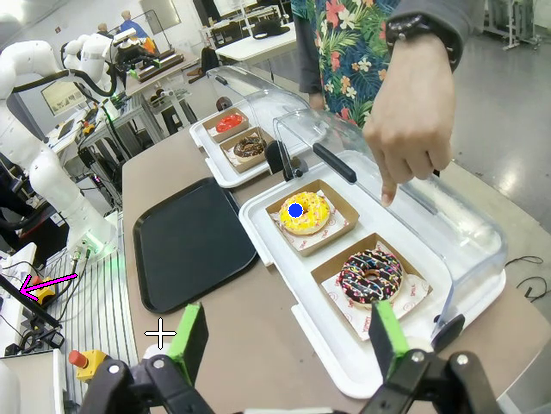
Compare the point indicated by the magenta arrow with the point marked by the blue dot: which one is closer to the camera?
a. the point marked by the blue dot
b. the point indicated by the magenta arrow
a. the point marked by the blue dot
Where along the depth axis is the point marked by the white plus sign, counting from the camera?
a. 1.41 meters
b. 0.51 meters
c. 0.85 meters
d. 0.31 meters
b. 0.51 meters
